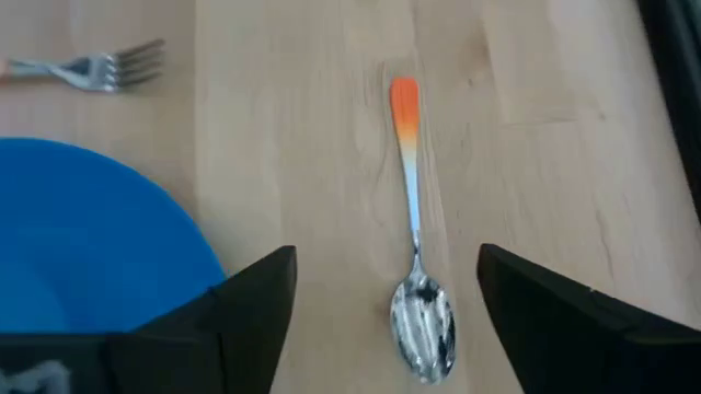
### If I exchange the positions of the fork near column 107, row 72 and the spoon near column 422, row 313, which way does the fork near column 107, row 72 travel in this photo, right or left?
right

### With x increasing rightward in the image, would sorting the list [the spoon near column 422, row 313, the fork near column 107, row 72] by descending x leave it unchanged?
yes

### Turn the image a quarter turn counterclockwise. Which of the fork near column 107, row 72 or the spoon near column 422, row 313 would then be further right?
the spoon

